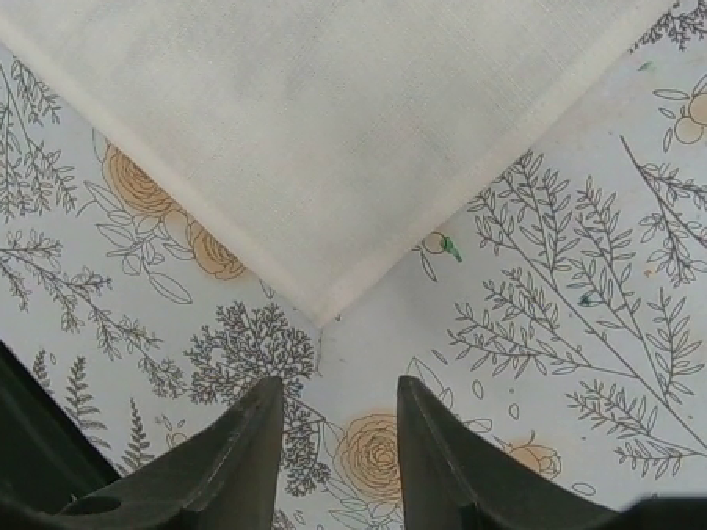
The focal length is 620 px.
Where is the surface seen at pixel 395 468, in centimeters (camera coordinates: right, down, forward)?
(1.7, 8.1, 24.1)

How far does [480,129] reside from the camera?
0.691ft

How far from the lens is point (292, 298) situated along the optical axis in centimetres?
23.8

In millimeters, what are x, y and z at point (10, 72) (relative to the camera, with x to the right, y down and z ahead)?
(-136, -76, 247)

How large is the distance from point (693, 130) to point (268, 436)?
6.46 inches

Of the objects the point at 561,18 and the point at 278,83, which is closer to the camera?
the point at 561,18

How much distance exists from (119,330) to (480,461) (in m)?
0.205

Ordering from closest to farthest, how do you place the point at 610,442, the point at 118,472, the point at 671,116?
1. the point at 671,116
2. the point at 610,442
3. the point at 118,472

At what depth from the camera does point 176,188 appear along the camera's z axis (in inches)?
9.42

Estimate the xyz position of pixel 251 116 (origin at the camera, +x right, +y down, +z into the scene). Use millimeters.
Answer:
(-37, -53, 227)

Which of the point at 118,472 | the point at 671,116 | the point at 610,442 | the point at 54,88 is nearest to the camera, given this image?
the point at 671,116

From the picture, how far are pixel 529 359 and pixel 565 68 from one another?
0.099m

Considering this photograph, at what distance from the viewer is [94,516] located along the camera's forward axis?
0.214 ft

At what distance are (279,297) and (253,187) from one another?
43 mm

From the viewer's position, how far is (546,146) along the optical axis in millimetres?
207

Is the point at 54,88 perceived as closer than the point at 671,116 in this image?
No

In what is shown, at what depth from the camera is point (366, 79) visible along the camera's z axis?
216mm

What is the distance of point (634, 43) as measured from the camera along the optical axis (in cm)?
19.6

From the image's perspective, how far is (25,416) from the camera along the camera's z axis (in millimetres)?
280

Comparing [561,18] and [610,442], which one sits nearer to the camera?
[561,18]

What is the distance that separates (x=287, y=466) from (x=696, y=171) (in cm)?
18.6

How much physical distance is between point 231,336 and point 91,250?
69 mm

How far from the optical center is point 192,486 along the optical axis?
79 millimetres
